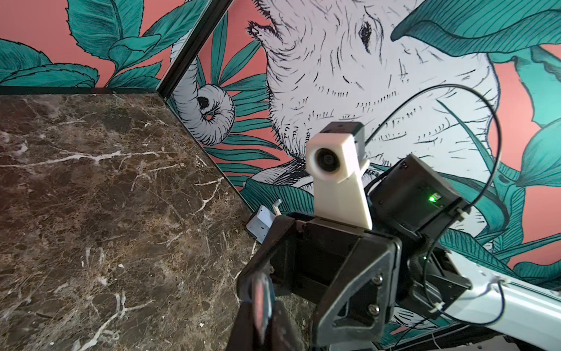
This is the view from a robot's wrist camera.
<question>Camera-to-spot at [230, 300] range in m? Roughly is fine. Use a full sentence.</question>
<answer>The picture puts the spot at [230, 300] at a depth of 0.46 meters.</answer>
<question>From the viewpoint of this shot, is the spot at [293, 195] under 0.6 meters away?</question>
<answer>nope</answer>
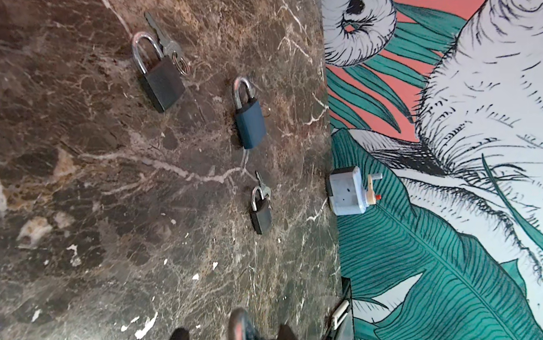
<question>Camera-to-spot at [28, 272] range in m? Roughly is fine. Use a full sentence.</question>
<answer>The picture puts the spot at [28, 272] at a depth of 0.13 meters.</answer>
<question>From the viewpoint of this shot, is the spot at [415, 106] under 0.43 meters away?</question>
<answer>nope</answer>
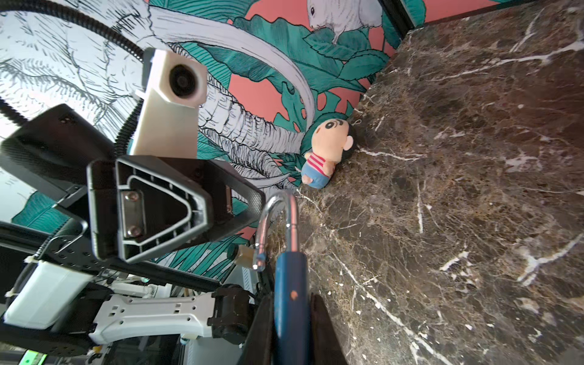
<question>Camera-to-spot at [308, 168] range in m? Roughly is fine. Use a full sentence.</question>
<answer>The picture puts the spot at [308, 168] at a depth of 0.52 meters.</answer>
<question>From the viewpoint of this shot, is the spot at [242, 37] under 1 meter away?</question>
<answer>yep</answer>
